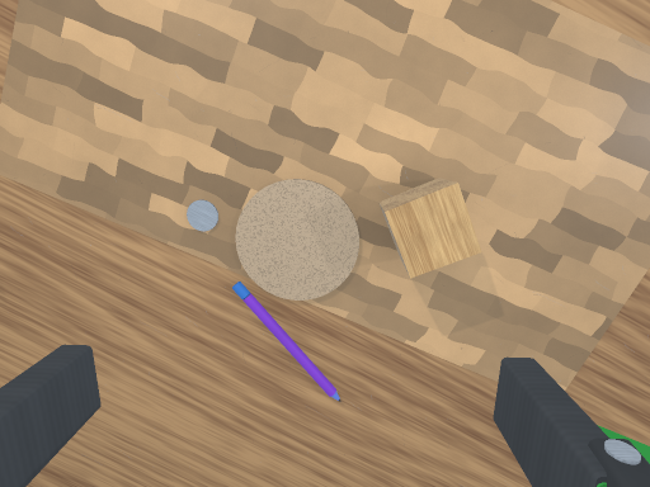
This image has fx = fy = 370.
the coin at pixel 202,214 distance to camera = 29.1 cm
viewer distance to the coaster at pixel 297,240 = 28.9 cm
the cube at pixel 431,226 camera distance = 23.6 cm
the pen at pixel 286,340 camera distance = 30.7 cm
depth at pixel 212,112 = 27.4 cm
pixel 483,108 distance to camera = 26.2 cm
pixel 272,64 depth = 26.3 cm
